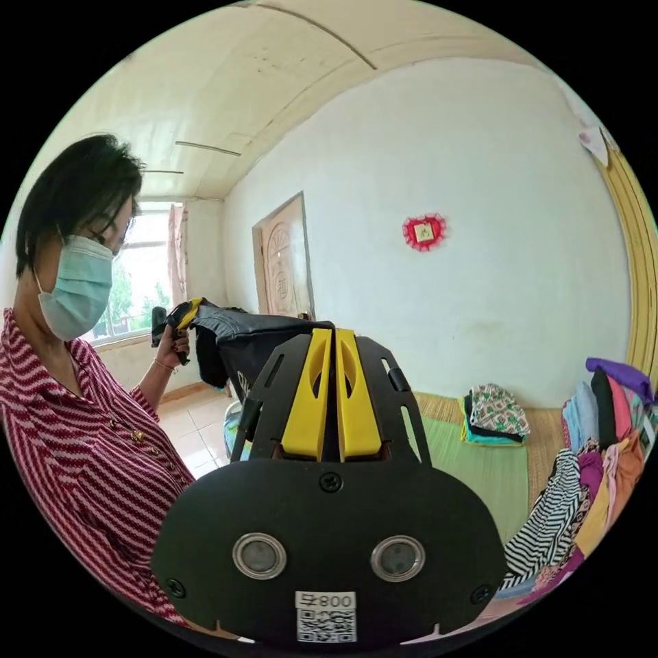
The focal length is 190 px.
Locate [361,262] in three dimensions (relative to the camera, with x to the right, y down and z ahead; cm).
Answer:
(24.7, -53.6, 133.2)

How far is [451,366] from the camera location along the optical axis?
1054 mm

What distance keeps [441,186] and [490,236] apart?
0.420m

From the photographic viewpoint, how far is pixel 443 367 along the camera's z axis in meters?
1.089

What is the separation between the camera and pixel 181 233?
2146 mm

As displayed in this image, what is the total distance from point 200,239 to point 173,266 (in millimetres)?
616

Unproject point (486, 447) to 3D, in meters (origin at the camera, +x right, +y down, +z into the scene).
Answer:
(0.728, 0.513, 0.615)

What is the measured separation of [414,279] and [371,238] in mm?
425

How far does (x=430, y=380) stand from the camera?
1161 mm

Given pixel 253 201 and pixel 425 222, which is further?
pixel 253 201

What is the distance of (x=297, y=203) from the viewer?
1.616m

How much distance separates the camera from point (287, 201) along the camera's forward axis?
1.674 m

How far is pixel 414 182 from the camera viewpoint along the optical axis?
929 millimetres

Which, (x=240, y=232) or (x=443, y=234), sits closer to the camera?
(x=443, y=234)

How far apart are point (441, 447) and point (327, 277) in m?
1.423

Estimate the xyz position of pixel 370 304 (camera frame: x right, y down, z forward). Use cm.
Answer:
(31.0, -22.6, 136.1)

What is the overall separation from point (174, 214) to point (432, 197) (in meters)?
3.336

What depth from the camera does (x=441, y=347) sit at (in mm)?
1083

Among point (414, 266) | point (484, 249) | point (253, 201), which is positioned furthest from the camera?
point (253, 201)

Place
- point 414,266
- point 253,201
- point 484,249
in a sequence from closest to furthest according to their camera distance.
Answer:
point 484,249
point 414,266
point 253,201

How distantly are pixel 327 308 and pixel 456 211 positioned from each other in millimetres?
1194

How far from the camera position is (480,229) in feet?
2.539
